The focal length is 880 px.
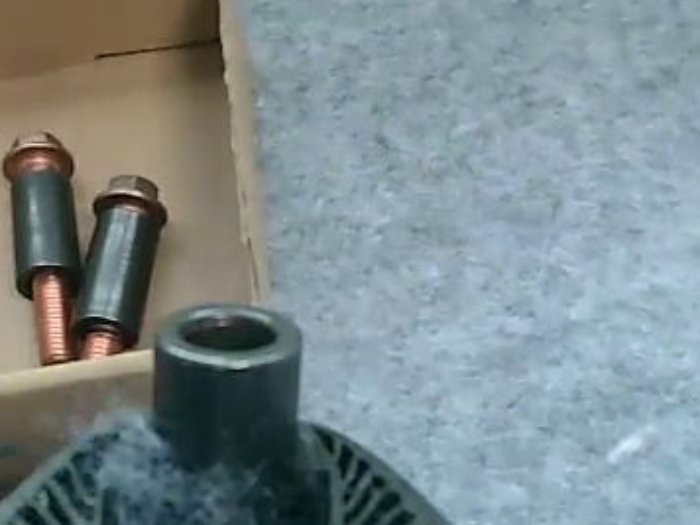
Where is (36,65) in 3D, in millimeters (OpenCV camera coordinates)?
(-105, -66, 292)

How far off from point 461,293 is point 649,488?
0.064 meters

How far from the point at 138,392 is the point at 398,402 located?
0.070 meters

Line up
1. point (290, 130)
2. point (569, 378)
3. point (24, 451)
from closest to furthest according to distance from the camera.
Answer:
1. point (24, 451)
2. point (569, 378)
3. point (290, 130)

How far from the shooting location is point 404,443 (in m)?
0.213

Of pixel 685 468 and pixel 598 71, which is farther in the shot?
pixel 598 71

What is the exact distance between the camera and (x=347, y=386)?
223mm

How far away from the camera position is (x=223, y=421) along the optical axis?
0.101 meters

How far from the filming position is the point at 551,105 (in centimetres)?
26.8

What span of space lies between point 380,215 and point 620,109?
7.7 cm

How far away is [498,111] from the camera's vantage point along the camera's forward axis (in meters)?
0.269

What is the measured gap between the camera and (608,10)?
0.288 m

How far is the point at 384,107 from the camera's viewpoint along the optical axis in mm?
274

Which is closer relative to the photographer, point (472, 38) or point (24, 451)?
point (24, 451)

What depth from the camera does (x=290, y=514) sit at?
0.107 metres

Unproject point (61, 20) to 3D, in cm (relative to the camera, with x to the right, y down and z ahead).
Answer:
(-9.2, -7.7, 27.8)

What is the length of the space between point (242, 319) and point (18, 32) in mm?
207
